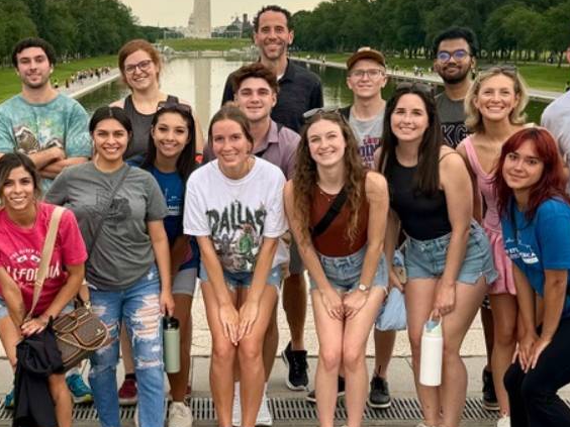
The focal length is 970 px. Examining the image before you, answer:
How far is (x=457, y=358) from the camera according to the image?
5263 millimetres

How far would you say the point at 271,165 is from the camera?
17.3ft

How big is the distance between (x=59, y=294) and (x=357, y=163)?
1644 mm

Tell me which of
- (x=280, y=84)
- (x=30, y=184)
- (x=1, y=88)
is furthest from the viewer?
(x=1, y=88)

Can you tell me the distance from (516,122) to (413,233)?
84cm

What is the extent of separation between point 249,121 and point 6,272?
1653mm

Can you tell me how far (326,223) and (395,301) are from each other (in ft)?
1.93

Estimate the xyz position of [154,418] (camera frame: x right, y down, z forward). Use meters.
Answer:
(-0.68, 1.05, 5.05)

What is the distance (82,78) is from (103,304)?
209 feet

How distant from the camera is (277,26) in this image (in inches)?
259

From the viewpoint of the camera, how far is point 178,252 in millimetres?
5460

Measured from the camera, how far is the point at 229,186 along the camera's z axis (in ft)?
16.8

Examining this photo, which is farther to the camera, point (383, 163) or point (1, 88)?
point (1, 88)

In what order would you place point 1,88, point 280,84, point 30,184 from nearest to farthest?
point 30,184 → point 280,84 → point 1,88

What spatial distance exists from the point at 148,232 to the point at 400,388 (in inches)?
84.2

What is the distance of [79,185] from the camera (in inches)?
195

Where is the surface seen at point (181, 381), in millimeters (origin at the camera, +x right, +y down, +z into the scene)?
(-603, 957, 5617)

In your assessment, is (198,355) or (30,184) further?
(198,355)

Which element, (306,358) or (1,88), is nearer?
(306,358)

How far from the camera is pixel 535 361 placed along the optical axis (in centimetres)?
491

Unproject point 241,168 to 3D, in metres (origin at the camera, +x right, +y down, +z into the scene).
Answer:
(-0.23, -0.24, 5.05)

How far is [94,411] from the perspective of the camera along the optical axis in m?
5.84

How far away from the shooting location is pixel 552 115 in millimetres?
5579
